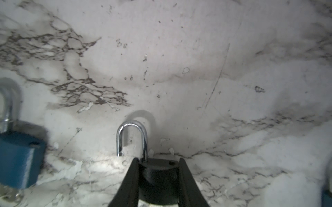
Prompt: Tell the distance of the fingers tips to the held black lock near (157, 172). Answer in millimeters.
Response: about 12 millimeters

